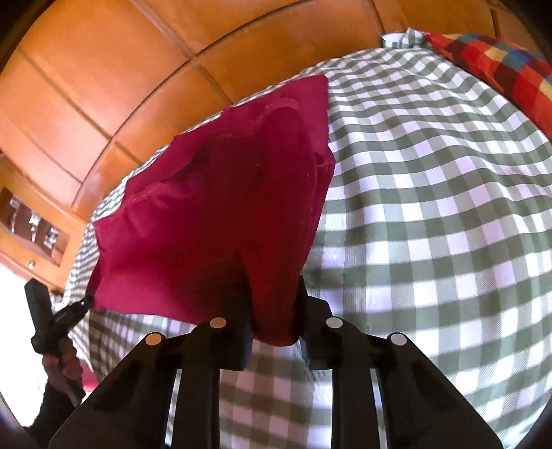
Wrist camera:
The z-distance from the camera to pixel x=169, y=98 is 15.6 inches.
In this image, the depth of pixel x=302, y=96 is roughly 8.2 inches.
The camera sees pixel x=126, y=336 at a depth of 7.5 inches.
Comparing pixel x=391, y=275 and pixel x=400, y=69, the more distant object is pixel x=400, y=69.
